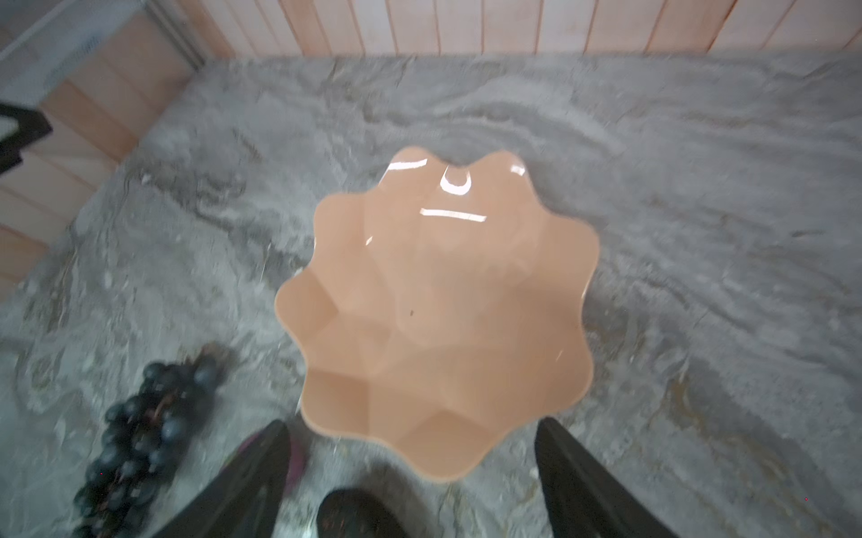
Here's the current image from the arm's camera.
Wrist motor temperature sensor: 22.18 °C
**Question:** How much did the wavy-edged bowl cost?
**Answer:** I can't tell the bowl's price from the photo.

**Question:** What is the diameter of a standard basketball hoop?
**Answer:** 18 inches (about 46 cm)

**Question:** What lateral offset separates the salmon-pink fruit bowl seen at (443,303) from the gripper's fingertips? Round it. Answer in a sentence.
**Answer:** The side-to-side move that centers the gripper on the salmon-pink fruit bowl seen at (443,303) is 0.03 metres right.

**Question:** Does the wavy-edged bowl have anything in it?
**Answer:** No, the bowl is empty.

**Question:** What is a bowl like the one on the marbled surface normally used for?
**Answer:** Holding or serving food

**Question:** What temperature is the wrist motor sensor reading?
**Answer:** 22.18 °C

